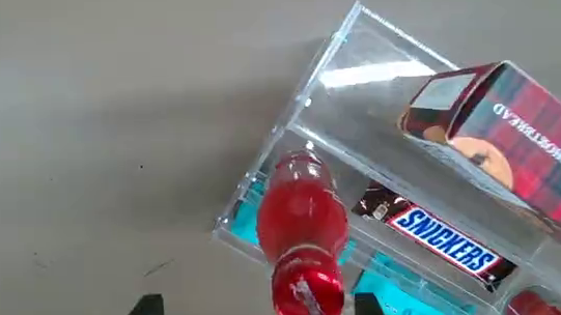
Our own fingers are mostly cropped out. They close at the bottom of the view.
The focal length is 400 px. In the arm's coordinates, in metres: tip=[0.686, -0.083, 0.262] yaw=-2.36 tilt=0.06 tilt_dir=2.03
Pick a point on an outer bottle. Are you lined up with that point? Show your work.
Outer bottle: pixel (302, 211)
Going straight down, the gripper lands at: (268, 260)
Offset right in the image ≈ 0.017 m
Offset up in the image ≈ 0.023 m
Image right, in the arm's axes = (cos(yaw), sin(yaw)) = (cos(-2.36), sin(-2.36)) = (-0.710, -0.704)
Image up, in the arm's axes = (-sin(yaw), cos(yaw)) = (0.704, -0.710)
Move = offset right × image right + offset up × image up = 0.017 × (-0.710, -0.704) + 0.023 × (0.704, -0.710) = (0.004, -0.028) m
Goal = tip + move = (0.686, -0.083) + (0.004, -0.028) = (0.690, -0.111) m
Distance to move = √(0.004² + (-0.028)²) = 0.028 m
Lined up (within 0.02 m)? 0.028 ≥ 0.02, so no
